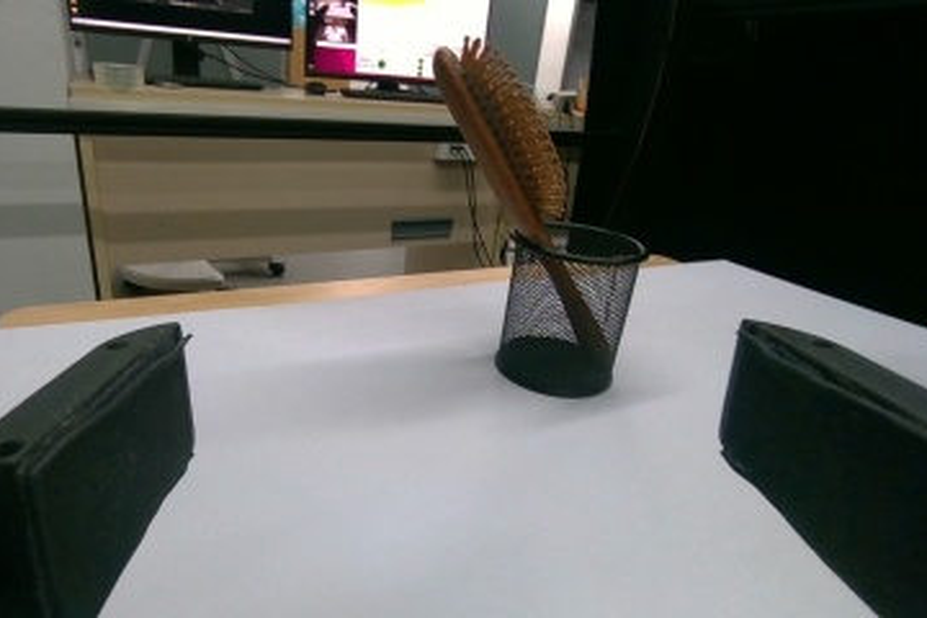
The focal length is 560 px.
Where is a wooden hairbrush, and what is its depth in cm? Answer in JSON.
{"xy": [498, 119], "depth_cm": 31.9}
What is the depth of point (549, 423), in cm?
34.1
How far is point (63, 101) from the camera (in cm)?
119.0
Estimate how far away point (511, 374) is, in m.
0.386
